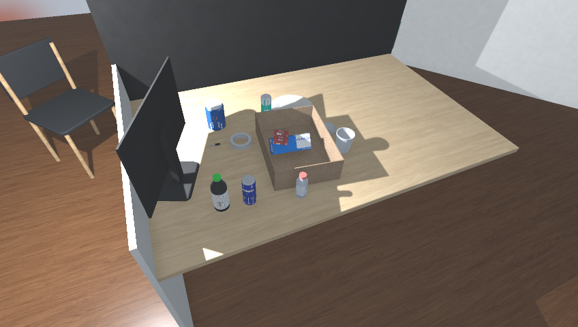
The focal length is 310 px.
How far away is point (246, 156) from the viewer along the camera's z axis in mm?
1441

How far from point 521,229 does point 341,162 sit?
1.784 m

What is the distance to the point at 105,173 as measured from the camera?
238.9 centimetres

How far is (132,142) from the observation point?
0.906m

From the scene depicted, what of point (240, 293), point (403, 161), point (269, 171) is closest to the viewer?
point (269, 171)

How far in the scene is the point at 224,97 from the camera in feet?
5.806

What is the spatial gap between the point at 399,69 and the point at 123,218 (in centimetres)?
215.6

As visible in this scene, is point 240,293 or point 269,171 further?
point 240,293

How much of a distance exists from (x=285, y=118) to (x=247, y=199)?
1.722 feet

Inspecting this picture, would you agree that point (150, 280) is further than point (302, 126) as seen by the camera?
No

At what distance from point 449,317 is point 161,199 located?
169.4cm

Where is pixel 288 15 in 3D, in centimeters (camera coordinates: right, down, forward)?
(-0.2, -84.1, 174.1)

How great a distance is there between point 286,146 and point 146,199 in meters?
0.631

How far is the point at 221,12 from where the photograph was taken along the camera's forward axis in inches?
62.33

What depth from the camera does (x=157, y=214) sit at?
119.5cm

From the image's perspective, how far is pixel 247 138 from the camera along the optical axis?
1512 millimetres

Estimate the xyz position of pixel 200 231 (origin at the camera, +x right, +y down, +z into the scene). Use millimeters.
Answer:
(-334, 254, 1151)

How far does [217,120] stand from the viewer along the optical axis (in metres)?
1.510

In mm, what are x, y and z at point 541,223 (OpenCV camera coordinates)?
(1855, 438, 2254)

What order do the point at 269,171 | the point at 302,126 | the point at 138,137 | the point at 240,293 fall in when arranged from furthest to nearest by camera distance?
the point at 240,293 → the point at 302,126 → the point at 269,171 → the point at 138,137

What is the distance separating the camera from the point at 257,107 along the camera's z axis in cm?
171.5

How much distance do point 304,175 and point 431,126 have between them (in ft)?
2.913

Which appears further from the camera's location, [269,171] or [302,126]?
[302,126]
